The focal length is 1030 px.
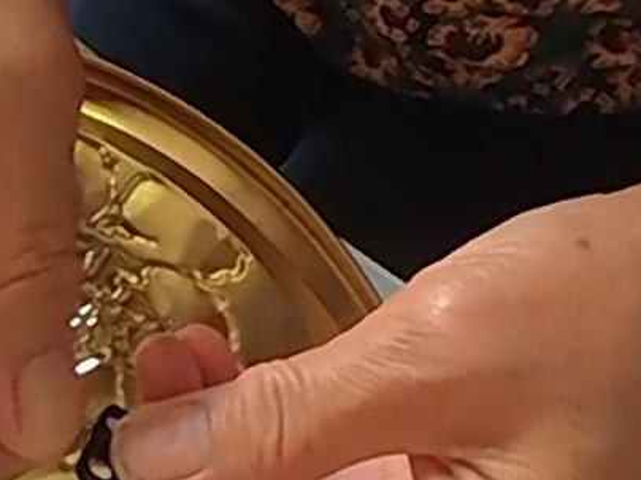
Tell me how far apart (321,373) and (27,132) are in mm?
67

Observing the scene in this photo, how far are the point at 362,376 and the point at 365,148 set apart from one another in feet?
0.816

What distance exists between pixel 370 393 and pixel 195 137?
0.392 feet

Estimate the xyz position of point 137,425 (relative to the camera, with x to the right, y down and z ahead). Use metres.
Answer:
(-0.033, 0.033, 0.190)

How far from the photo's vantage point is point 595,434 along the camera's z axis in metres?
0.175

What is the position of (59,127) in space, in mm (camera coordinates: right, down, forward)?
(-46, -20, 179)

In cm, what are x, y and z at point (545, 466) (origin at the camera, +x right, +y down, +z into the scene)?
(3.6, 3.6, 17.4)

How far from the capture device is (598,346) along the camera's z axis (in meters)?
0.177

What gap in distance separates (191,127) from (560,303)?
13.1 cm

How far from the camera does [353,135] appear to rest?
42.1 centimetres

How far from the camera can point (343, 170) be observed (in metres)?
0.420

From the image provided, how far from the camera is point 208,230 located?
27.4 cm

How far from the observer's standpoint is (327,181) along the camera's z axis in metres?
0.420

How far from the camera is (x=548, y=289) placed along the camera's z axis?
0.593 feet

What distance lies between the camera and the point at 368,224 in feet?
1.368

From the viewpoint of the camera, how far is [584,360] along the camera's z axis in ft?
0.578
